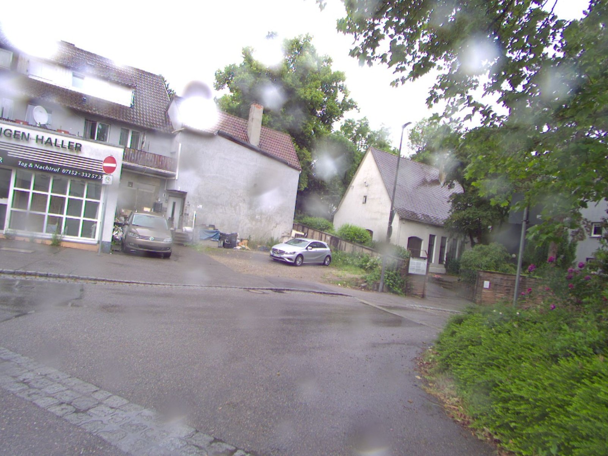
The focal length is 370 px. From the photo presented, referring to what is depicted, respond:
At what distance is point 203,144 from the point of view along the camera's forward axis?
25.1 m

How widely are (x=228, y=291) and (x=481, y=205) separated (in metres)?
25.6

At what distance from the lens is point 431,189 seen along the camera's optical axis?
3617cm

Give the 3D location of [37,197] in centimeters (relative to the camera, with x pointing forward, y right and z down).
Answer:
(1299, -942, -104)

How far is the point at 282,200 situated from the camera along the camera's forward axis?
28.3 meters

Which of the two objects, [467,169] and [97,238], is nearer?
[467,169]

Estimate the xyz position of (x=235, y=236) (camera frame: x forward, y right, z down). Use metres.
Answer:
(25.73, -4.74, 0.61)

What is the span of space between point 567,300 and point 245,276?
1083cm

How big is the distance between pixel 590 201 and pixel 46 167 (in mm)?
14281

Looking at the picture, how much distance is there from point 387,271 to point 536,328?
1506cm

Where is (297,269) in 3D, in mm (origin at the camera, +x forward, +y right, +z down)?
(19090, -352, 2033)

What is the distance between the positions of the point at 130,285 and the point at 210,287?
7.64 ft

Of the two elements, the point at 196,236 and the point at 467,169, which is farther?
the point at 196,236

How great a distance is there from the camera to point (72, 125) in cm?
2186

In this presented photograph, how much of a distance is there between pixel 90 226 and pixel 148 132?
12307mm

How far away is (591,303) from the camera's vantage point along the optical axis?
5547mm

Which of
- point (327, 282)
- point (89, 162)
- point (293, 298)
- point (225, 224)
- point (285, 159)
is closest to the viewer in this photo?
point (293, 298)

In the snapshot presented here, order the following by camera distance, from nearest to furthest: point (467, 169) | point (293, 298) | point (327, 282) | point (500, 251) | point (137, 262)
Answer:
1. point (467, 169)
2. point (293, 298)
3. point (137, 262)
4. point (327, 282)
5. point (500, 251)

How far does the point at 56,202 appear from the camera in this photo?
13191 mm

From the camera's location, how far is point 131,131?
2385 cm

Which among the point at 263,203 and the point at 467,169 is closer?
the point at 467,169

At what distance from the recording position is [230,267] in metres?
15.7

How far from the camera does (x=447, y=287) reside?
2409cm
